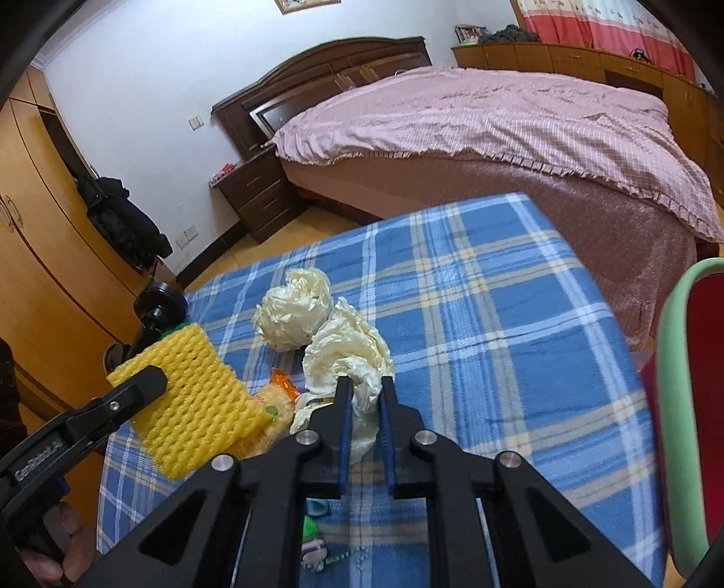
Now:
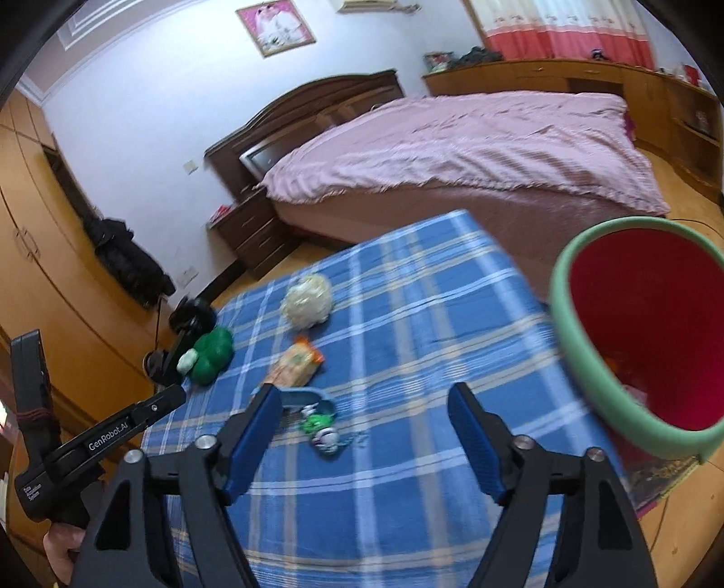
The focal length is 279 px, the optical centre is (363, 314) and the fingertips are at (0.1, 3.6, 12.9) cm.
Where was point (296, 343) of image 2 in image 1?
[272, 383]
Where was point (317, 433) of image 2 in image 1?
[297, 547]
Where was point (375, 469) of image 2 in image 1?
out of view
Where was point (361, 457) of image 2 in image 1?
[360, 582]
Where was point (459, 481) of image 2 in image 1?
out of view
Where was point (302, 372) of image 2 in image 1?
[276, 437]
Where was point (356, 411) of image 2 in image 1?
[357, 518]
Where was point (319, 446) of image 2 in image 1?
[300, 563]
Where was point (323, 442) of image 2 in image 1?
[305, 560]
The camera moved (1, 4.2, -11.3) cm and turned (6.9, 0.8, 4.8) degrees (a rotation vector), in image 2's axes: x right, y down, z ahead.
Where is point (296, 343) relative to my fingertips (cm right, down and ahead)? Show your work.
In image 1: (272, 383)
Lens distortion: small
Without the rotation = (272, 383) rotated by (-6.9, -0.8, -4.8) degrees = (272, 428)
Parallax in y = 428 - 343 = 85 px
Pixels from centre = 428 - 314 = 114 px
Depth = (focal length * move down - pixels from centre * move ahead) / parallax = (279 * 4.2 - 114 * (-11.3)) / 85 = (1171.8 - (-1288.2)) / 85 = 2460 / 85 = 28.9 cm
Right of the camera ~ -7.1 cm
Down from the camera ~ 3.1 cm
From the fingertips = (right, down, depth) - fingertips = (-7.1, 3.1, 28.9) - (0.1, 3.6, 12.9) = (-7.2, -0.5, 16.0) cm
Between the fingers? no
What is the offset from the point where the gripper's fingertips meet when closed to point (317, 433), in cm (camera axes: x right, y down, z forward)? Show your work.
In image 1: (297, 547)
Lens distortion: too large to triangulate
Depth ~ 19.9 cm
Right of the camera ~ -3.5 cm
Down from the camera ~ 9.2 cm
From the fingertips = (right, down, depth) - fingertips = (-3.5, 9.2, 19.9) - (0.1, 3.6, 12.9) = (-3.6, 5.6, 7.0) cm
Between the fingers? no
